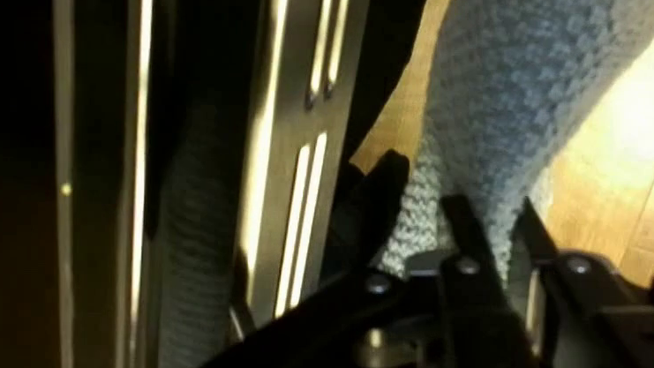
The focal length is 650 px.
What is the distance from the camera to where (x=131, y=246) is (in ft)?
0.449

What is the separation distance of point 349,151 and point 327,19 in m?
0.070

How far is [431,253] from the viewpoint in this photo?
14.2 centimetres

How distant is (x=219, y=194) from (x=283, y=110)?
0.035 m

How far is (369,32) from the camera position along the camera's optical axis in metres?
0.222

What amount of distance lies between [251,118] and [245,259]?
0.047 meters

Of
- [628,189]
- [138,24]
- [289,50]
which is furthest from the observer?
[628,189]

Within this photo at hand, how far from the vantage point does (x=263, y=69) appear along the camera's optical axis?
15.8 centimetres

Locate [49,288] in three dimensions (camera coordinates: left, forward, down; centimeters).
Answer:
(5.9, 14.5, 2.2)

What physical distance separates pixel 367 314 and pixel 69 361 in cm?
7.7

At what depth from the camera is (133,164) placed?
0.419ft

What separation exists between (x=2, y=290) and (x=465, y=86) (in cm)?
11.7

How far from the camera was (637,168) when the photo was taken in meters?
0.978

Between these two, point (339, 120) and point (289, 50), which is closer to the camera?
point (289, 50)

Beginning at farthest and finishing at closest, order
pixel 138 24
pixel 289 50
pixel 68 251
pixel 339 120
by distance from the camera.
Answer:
1. pixel 339 120
2. pixel 289 50
3. pixel 68 251
4. pixel 138 24

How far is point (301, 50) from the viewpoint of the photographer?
176 mm

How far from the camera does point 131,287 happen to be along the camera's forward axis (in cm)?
14.3

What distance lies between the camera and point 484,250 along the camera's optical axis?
0.138 m

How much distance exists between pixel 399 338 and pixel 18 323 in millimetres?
90

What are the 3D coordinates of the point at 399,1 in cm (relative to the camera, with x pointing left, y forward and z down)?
(-2.4, 21.5, -6.1)

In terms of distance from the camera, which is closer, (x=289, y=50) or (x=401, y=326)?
(x=401, y=326)

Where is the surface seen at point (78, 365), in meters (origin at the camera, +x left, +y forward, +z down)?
(0.056, 0.151, 0.041)

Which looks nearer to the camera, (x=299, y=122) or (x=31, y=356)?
(x=31, y=356)
